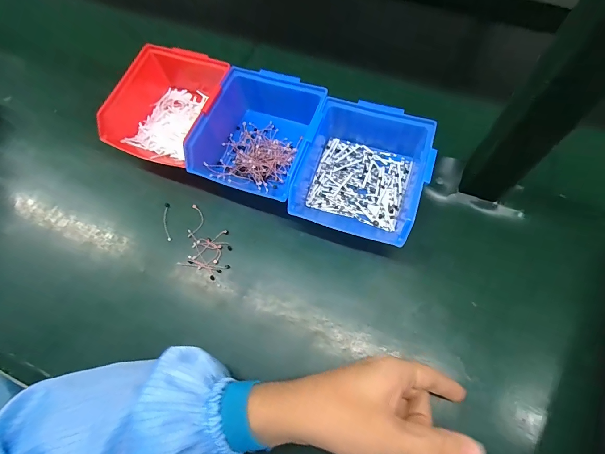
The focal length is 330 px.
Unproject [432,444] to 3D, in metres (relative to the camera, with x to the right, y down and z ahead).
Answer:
(0.087, 0.145, 0.218)

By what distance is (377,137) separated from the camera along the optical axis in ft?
1.29

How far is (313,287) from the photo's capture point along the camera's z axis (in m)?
0.34

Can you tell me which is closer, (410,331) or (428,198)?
(410,331)

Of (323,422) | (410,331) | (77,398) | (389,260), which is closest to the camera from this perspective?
(323,422)

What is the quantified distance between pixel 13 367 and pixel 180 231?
20.9 cm

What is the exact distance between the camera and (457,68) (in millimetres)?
729

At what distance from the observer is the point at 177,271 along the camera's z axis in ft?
1.17

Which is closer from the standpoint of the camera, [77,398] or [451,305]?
[77,398]

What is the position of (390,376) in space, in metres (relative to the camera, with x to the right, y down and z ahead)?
(0.065, 0.109, 0.240)

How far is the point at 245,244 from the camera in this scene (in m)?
0.36

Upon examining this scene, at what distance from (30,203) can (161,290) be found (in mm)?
210

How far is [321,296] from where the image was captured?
340 mm

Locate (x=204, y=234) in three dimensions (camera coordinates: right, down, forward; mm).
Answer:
(-111, 8, 372)

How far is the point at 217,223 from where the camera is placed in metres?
0.37

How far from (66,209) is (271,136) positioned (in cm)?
26.1

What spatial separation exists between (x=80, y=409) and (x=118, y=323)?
4.62 inches

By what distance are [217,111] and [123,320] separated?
0.818 feet

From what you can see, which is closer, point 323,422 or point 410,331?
point 323,422

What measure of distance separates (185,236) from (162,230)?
0.096ft

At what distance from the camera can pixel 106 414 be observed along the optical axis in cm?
23.2

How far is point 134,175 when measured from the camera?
0.40 meters

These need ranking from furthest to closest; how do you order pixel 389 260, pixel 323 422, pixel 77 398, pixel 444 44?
pixel 444 44 → pixel 389 260 → pixel 77 398 → pixel 323 422
